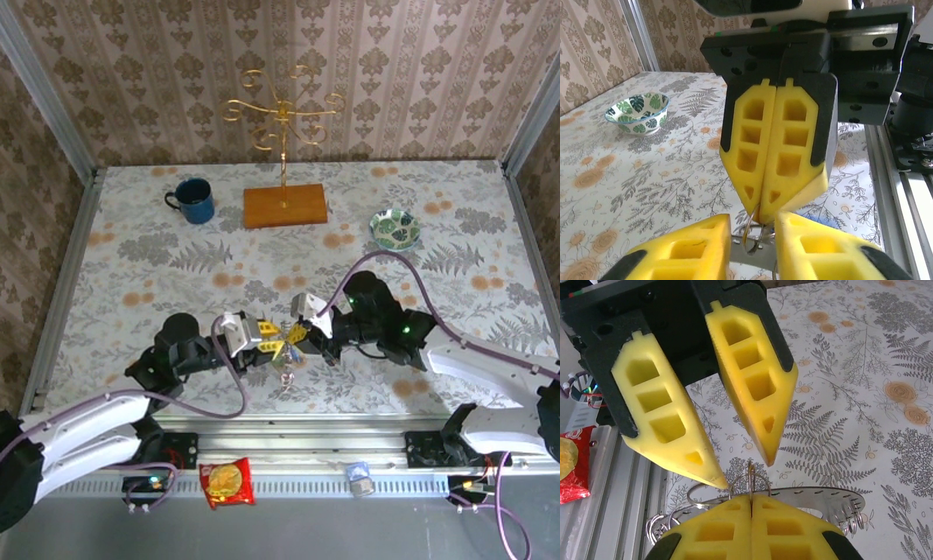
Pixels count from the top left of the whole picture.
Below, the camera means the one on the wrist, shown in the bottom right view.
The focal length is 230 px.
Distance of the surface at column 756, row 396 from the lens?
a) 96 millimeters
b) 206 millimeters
a
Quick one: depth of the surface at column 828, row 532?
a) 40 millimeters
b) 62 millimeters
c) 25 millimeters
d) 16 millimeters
b
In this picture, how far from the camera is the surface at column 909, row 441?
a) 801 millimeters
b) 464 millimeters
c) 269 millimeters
c
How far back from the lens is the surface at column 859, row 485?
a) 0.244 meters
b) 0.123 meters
a
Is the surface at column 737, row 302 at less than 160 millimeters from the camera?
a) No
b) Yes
b
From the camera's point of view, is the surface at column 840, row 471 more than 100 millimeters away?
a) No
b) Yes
b
